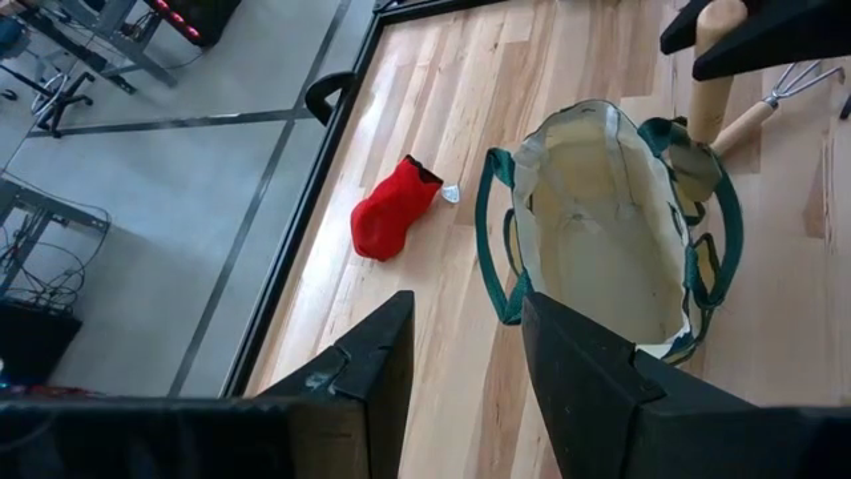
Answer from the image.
Question: If someone pokes the left side of the red glove from the camera's perspective, does it slide farther or closer with respect to the wooden handle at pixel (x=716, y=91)?
A) farther B) closer
Answer: B) closer

Question: Suppose a hand passes sideways just in front of the lens, blocking the wooden handle earlier than the red glove. From which side, right or left, did it enter?
A) right B) left
Answer: A) right

Question: After exchanging the positions of the red glove and the wooden handle, would the camera see the wooden handle as the nearer of the two?
A) no B) yes
Answer: A) no

Question: If the gripper traveled in a straight line from the camera to each object, which trip would be shorter, the red glove or the wooden handle?
A) the wooden handle B) the red glove
Answer: A) the wooden handle

Question: Sliding a ruler held flat across the picture from its bottom edge upward, which of the red glove or the wooden handle does the ruler reach first?
A) the red glove B) the wooden handle
Answer: A) the red glove

